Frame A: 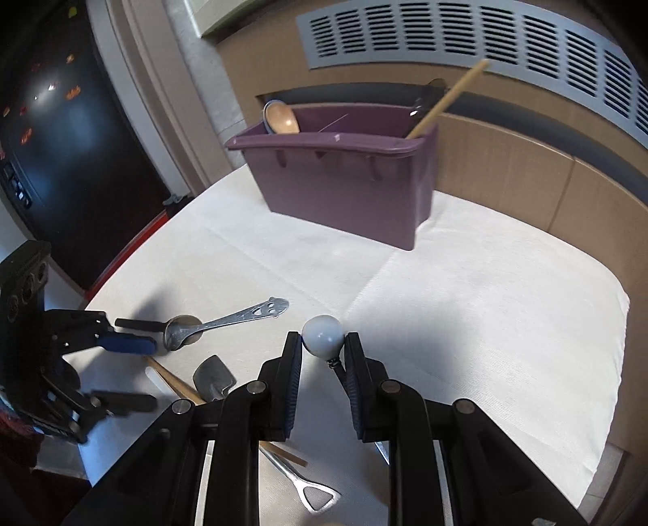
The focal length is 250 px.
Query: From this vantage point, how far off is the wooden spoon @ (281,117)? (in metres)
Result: 0.234 metres.
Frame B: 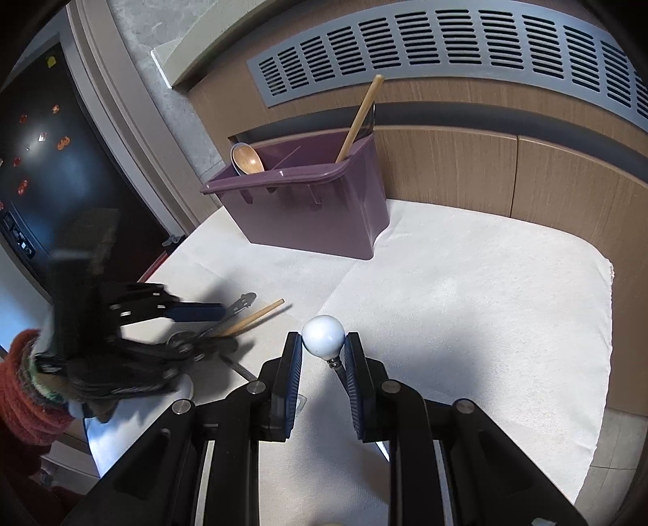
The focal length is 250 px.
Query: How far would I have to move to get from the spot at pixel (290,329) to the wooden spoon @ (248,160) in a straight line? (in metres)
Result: 0.211 metres.
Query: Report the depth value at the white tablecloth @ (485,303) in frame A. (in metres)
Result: 0.160 metres.
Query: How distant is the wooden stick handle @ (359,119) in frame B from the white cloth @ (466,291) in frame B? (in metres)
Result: 0.151 metres.
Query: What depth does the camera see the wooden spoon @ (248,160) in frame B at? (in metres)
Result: 0.280 metres.
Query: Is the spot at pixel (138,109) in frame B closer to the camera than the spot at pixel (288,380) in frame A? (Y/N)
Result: N.
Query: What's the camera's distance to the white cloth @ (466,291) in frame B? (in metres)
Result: 0.178 metres.
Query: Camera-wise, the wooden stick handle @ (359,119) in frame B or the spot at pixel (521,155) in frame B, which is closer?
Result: The wooden stick handle @ (359,119) in frame B.
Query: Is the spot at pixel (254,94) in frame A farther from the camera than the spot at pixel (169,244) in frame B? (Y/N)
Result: N.
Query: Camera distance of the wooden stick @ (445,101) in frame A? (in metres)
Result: 0.098 metres.
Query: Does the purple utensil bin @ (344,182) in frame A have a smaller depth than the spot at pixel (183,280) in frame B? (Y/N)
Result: Y.
